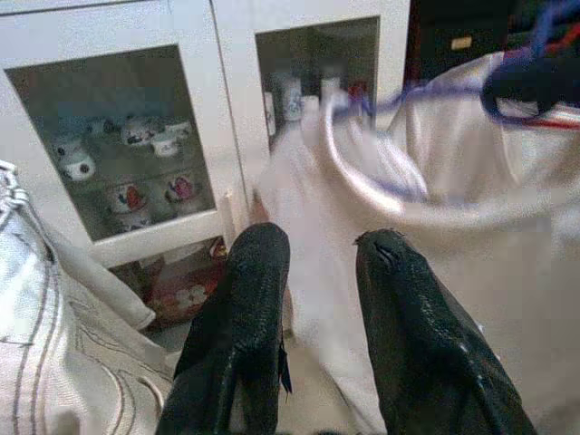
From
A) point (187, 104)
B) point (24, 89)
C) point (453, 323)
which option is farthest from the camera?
point (187, 104)

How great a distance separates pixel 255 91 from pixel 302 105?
16.5 centimetres

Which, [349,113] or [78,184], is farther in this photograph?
[78,184]

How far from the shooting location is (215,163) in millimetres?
731

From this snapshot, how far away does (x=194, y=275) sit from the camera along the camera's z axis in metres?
0.968

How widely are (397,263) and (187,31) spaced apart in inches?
24.04

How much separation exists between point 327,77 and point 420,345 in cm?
81.5

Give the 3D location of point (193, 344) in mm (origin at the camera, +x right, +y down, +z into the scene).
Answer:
(-17, 21, 64)

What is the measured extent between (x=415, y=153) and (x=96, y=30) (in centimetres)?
47.9

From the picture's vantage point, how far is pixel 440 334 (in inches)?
2.41

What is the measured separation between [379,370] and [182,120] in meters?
0.700

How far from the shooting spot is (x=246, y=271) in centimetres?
7.4

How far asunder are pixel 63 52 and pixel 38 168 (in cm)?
19.9

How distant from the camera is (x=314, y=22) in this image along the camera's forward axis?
64.7cm

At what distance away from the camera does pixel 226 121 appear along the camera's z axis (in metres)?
0.685

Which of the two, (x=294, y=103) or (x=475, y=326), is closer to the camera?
(x=475, y=326)

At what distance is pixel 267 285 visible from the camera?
0.239ft

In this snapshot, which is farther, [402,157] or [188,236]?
[188,236]

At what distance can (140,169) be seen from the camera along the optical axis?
30.23 inches

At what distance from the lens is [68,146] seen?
25.90 inches

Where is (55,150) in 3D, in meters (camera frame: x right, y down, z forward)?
(-0.404, -0.122, 0.624)

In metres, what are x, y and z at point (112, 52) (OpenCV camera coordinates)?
(-0.271, -0.258, 0.551)

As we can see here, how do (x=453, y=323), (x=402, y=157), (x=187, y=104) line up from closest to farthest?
(x=453, y=323)
(x=402, y=157)
(x=187, y=104)
